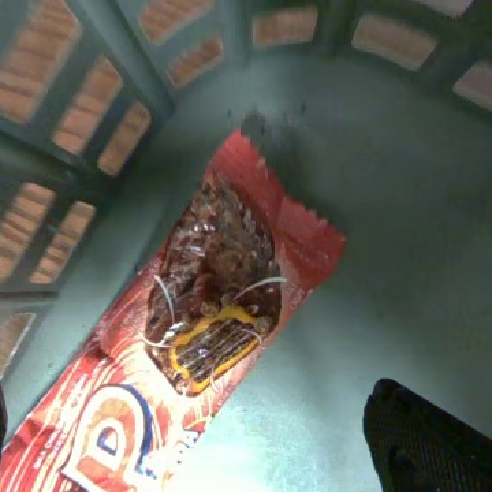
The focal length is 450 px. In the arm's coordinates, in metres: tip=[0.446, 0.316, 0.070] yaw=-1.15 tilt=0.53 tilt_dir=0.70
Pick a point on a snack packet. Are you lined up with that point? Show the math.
Snack packet: at (248, 254)
Spot straight below the gripper: (194, 373)
Error right in the image ~ 0.015 m
Error up in the image ~ 0.033 m
Image right, in the arm's axes = (cos(yaw), sin(yaw)) = (cos(-1.15), sin(-1.15)) = (0.408, -0.913)
Image up, in the arm's axes = (-sin(yaw), cos(yaw)) = (0.913, 0.408)
Move = error right * image right + error up * image up = 0.015 * (0.408, -0.913) + 0.033 * (0.913, 0.408) = (0.036, 0.000) m
Goal = tip + move = (0.446, 0.316) + (0.036, 0.000) = (0.482, 0.316) m
Length of the move = sqrt(0.036**2 + 0.000**2) = 0.036 m
Lined up (within 0.02 m)? 0.036 >= 0.02, so no
